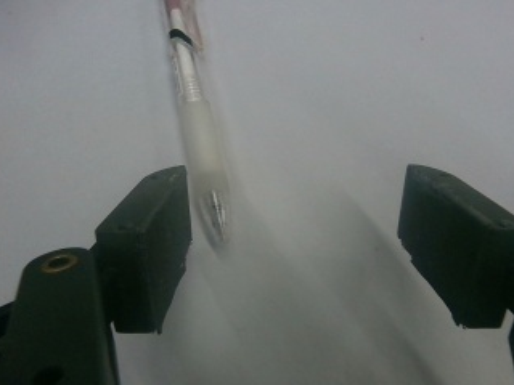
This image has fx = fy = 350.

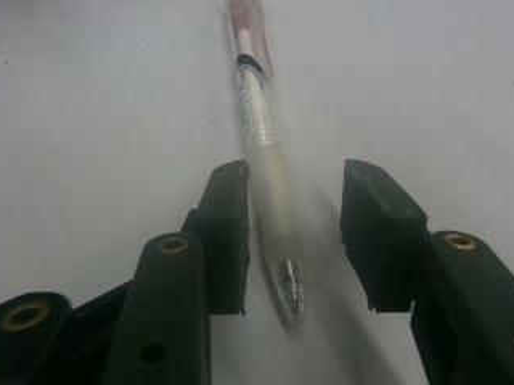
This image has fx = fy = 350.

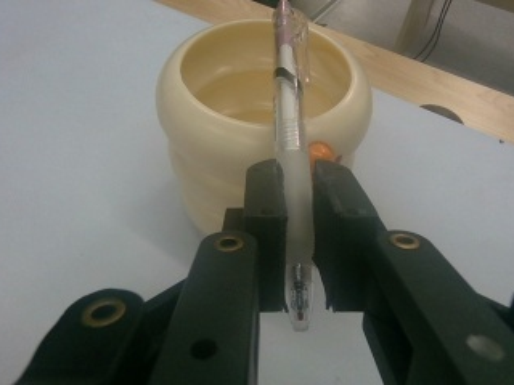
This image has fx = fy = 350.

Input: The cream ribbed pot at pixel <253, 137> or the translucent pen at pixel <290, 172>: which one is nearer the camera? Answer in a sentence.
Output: Of the cream ribbed pot at pixel <253, 137> and the translucent pen at pixel <290, 172>, the shallower in depth is the translucent pen.
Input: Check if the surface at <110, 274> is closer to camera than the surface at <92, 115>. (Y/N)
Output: Y
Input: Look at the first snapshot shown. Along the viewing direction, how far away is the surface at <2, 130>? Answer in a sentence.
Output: The range from the camera to the surface at <2, 130> is 5.4 inches.
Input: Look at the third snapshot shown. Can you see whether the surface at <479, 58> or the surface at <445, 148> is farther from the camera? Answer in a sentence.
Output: Comparing how far the surface at <479, 58> and the surface at <445, 148> are from the camera, the farther is the surface at <479, 58>.
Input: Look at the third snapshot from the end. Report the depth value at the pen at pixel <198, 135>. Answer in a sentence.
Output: The picture puts the pen at pixel <198, 135> at a depth of 5.2 inches.
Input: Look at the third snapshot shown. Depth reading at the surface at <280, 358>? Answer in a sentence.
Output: The z-distance from the camera to the surface at <280, 358> is 7.1 inches.
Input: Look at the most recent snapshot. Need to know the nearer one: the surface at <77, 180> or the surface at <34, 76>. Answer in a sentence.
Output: For the surface at <77, 180> versus the surface at <34, 76>, closer to the camera is the surface at <77, 180>.
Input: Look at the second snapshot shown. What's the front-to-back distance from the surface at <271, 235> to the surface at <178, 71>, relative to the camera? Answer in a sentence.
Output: The range offset of the surface at <178, 71> beyond the surface at <271, 235> is 2.0 inches.
